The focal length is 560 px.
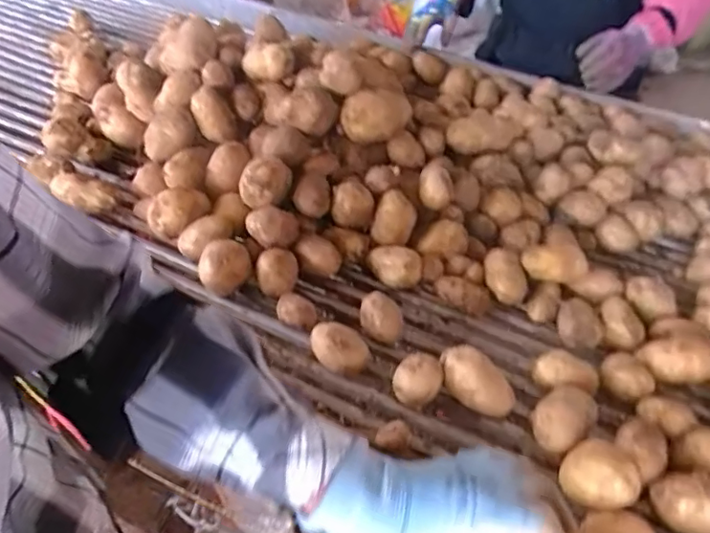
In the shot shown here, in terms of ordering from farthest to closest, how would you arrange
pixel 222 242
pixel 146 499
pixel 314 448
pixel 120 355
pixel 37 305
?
pixel 146 499 > pixel 222 242 > pixel 120 355 > pixel 314 448 > pixel 37 305

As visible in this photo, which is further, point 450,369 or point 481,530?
point 450,369

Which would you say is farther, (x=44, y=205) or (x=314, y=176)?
(x=314, y=176)

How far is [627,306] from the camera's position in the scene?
2.243 feet

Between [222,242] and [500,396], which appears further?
[222,242]

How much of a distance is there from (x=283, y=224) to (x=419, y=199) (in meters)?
0.22

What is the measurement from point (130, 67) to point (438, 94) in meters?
0.58

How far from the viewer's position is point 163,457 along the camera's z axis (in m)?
0.35

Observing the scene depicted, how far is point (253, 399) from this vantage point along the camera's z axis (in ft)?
1.14

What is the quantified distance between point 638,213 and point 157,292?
69.7cm

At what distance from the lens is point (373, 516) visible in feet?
1.08

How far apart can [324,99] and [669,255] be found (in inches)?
22.14

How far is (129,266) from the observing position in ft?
1.16

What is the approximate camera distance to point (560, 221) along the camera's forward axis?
805mm

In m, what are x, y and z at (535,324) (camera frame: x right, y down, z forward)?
(0.222, 0.072, 0.691)

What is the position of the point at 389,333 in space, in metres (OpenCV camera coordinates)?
(0.039, 0.076, 0.634)

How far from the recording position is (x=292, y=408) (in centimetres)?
35.6

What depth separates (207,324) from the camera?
370 millimetres

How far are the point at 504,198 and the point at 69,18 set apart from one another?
3.442 ft

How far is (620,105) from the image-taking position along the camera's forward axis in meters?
1.08

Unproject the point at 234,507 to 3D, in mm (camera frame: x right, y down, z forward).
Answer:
(-140, 280, 646)

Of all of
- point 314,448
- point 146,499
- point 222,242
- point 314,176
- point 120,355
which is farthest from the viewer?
point 146,499

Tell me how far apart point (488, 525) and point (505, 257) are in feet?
1.45
